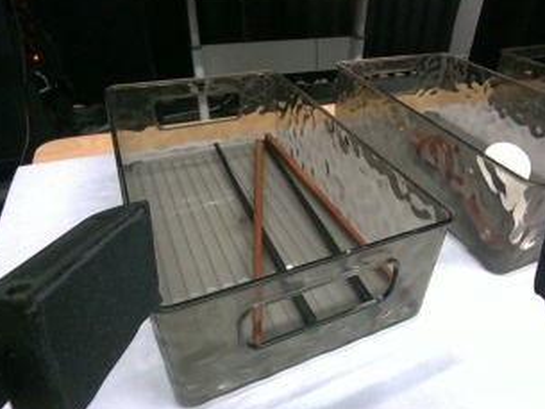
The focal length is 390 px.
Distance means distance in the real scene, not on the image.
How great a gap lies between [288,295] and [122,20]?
5.254 ft

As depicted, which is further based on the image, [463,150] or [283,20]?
[283,20]

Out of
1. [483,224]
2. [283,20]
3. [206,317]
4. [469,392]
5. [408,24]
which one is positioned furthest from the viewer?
[408,24]

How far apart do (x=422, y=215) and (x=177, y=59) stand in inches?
76.44

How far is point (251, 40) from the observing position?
78.69 inches

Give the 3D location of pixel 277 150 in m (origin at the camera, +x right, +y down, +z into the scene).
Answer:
(0.006, -0.054, 0.395)

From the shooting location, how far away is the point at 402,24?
2.25 m

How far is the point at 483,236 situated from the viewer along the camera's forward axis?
0.862ft

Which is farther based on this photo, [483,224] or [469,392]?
[483,224]

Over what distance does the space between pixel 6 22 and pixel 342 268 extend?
137.0cm

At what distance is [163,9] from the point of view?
179.6cm

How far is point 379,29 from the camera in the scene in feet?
7.29

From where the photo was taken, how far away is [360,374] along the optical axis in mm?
206

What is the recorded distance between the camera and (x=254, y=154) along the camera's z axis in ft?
1.31

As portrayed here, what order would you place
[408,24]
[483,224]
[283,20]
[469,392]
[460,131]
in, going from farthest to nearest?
[408,24]
[283,20]
[460,131]
[483,224]
[469,392]

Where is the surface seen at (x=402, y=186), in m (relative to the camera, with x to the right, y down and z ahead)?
(0.079, -0.011, 0.230)

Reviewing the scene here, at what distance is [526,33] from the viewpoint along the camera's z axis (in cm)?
128.4

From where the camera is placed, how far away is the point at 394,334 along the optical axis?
0.23 m

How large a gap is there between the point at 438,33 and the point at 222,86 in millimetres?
2463

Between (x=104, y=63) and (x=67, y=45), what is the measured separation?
179 mm

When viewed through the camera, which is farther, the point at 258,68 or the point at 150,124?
the point at 258,68

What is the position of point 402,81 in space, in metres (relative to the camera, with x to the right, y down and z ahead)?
(0.157, -0.148, 0.451)

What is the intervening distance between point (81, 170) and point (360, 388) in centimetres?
31.6
